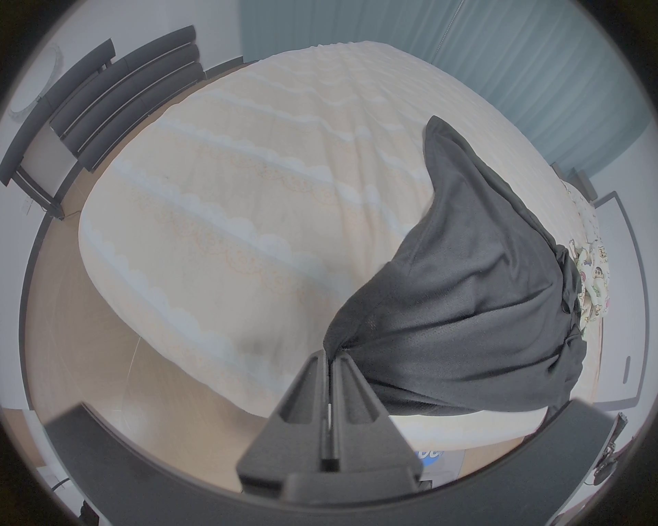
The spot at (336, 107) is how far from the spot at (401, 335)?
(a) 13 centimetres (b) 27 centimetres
(b)

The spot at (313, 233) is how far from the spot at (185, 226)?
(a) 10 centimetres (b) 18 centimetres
(a)

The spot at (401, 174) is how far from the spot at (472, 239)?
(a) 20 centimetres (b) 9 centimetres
(b)

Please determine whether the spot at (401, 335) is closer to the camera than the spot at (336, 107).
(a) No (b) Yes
(b)

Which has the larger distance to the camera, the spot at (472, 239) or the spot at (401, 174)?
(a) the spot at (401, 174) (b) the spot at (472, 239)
(a)

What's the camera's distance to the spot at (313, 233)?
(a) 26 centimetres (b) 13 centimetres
(b)

